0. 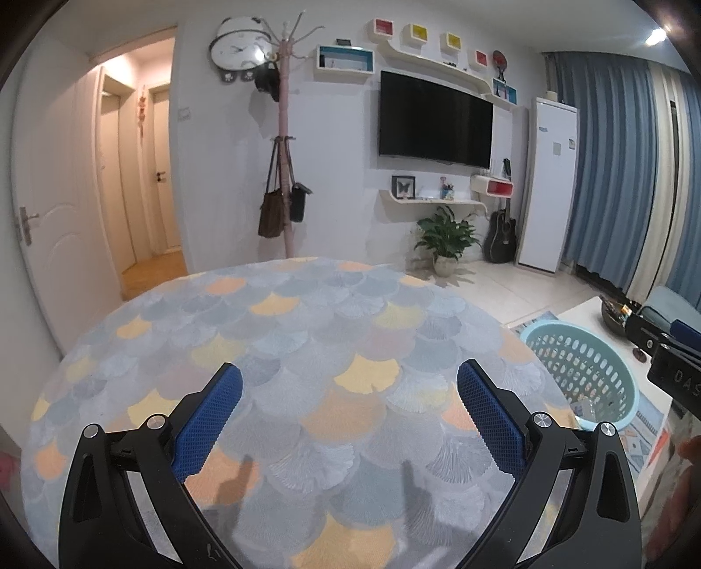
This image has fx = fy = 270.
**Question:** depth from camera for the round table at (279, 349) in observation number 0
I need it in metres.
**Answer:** 0.25m

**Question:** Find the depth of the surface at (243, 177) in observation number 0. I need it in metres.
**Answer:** 1.46m

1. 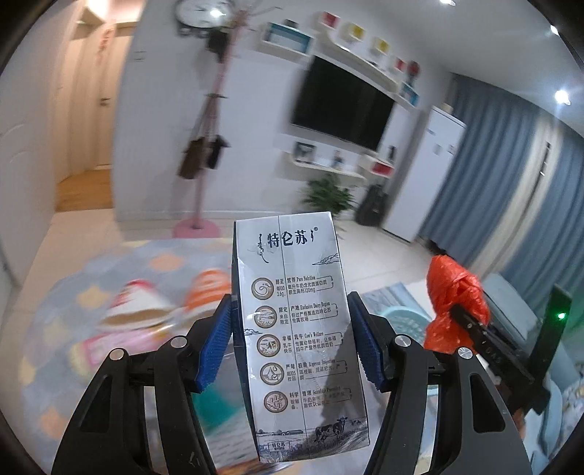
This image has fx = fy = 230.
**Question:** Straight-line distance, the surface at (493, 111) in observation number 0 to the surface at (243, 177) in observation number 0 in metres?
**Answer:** 2.15m

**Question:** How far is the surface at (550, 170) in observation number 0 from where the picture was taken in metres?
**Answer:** 1.77m

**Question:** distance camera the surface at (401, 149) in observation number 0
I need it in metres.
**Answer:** 1.64m

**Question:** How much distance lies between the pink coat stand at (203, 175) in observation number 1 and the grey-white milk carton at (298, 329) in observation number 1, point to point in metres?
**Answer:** 1.49m

